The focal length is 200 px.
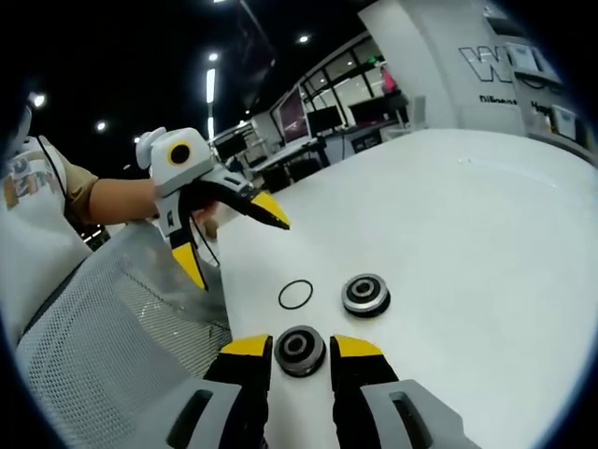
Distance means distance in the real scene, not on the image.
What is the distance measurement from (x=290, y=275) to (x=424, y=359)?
18.7cm

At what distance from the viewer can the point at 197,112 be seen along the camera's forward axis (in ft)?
9.64

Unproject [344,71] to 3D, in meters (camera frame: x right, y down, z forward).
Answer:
(0.779, -3.017, 2.610)

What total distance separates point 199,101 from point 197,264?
3.91 metres

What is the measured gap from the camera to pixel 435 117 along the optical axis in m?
1.41

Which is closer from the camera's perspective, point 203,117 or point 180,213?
point 180,213

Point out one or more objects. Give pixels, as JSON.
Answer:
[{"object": "ring", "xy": [296, 295]}]

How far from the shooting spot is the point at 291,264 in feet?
0.90

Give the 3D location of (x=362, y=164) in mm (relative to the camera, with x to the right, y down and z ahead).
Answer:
(188, -226, 566)

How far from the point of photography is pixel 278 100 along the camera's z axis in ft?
12.75

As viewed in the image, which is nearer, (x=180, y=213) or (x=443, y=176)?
(x=180, y=213)

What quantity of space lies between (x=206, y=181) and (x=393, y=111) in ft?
8.07

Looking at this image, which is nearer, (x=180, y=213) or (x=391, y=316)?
(x=391, y=316)

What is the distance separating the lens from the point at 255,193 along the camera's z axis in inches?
7.94

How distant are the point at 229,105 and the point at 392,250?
4523mm

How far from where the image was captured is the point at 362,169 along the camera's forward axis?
20.34 inches

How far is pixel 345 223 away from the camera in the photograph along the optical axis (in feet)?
1.02

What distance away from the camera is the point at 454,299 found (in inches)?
5.06
